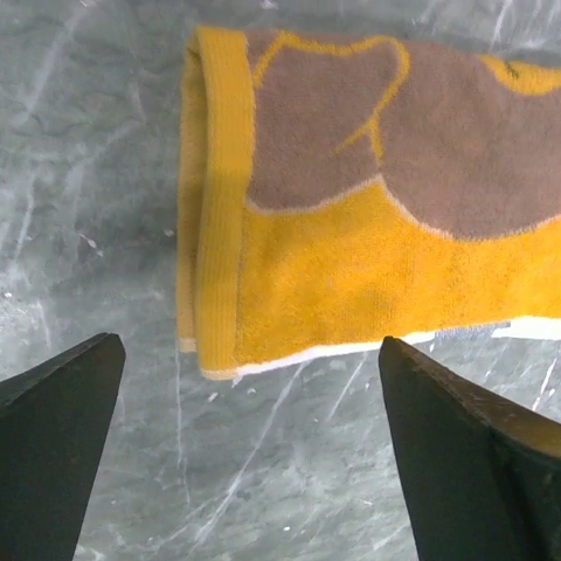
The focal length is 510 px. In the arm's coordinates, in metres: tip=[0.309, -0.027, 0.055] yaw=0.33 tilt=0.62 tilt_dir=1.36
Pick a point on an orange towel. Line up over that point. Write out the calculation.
Orange towel: pixel (430, 187)
Going straight down, the gripper lands at: (217, 296)
Offset right in the picture ~ 0.088 m
Offset up in the picture ~ 0.034 m
Picture right, in the arm's axes = (cos(yaw), sin(yaw)) = (cos(0.33), sin(0.33)) = (0.946, 0.324)
Picture up, in the arm's axes = (-sin(yaw), cos(yaw)) = (-0.324, 0.946)
Move = offset right * picture right + offset up * picture up = 0.088 * (0.946, 0.324) + 0.034 * (-0.324, 0.946) = (0.072, 0.061) m
Target = tip + move = (0.309, -0.027) + (0.072, 0.061) = (0.381, 0.034) m
Distance to move = sqrt(0.072**2 + 0.061**2) = 0.094 m
Lined up before moving (within 0.02 m)? 0.094 >= 0.02, so no
